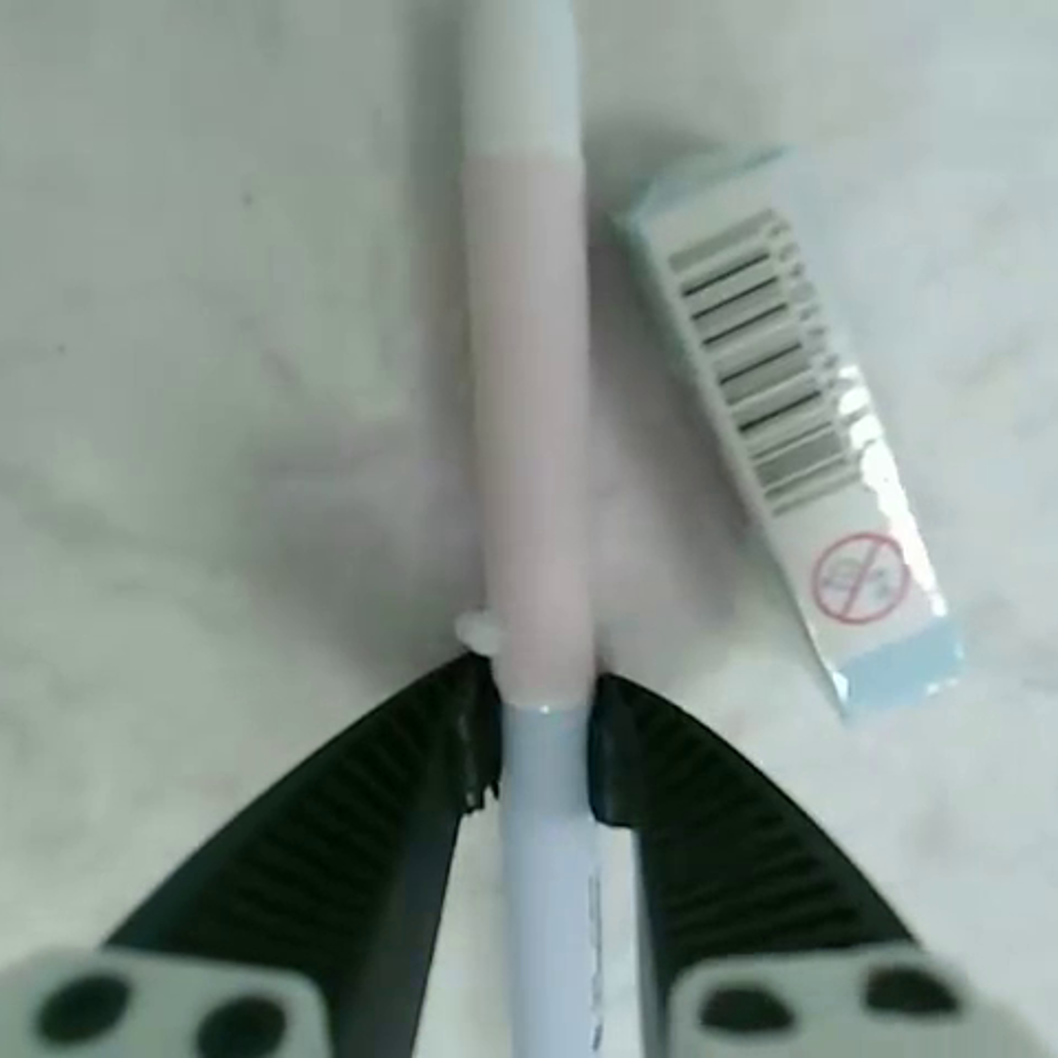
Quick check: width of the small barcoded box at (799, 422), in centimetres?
1.5
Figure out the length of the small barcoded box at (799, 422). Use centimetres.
6.1
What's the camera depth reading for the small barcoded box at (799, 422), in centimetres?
9.8
